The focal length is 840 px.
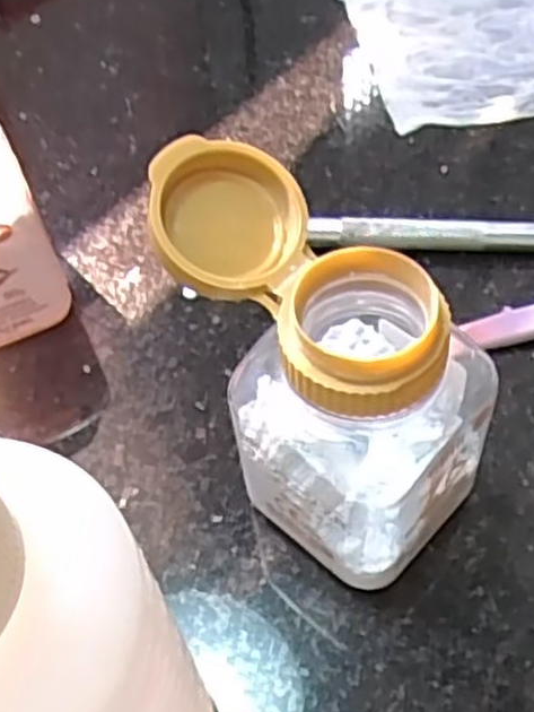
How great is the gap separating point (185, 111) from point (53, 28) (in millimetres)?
78

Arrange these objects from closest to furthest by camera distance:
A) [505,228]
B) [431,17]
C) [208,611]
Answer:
1. [208,611]
2. [505,228]
3. [431,17]

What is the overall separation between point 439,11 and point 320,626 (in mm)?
225

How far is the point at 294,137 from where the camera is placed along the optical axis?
0.885ft

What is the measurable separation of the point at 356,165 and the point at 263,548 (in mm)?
128

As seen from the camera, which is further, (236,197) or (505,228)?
(505,228)

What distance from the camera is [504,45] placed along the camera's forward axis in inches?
11.30

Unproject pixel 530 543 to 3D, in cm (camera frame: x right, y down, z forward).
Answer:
(5.8, 4.1, 18.7)

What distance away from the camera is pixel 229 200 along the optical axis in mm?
161

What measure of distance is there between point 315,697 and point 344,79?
0.198 metres

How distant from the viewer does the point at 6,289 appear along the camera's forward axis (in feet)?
0.694

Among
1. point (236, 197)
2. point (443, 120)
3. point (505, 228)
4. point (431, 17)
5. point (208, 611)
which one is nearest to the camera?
point (236, 197)

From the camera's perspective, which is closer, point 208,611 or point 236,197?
point 236,197

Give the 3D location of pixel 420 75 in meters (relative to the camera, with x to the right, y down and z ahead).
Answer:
(0.052, -0.094, 0.282)

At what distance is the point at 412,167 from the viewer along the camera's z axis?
258 millimetres

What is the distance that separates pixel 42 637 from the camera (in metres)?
0.090

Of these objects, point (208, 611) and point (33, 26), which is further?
point (33, 26)

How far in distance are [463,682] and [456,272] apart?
10.9cm

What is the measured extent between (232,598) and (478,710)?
55 millimetres

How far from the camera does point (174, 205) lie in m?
0.157

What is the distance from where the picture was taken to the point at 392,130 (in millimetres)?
269

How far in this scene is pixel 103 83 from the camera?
295mm

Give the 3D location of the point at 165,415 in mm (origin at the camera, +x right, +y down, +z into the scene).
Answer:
(-26, 15, 212)
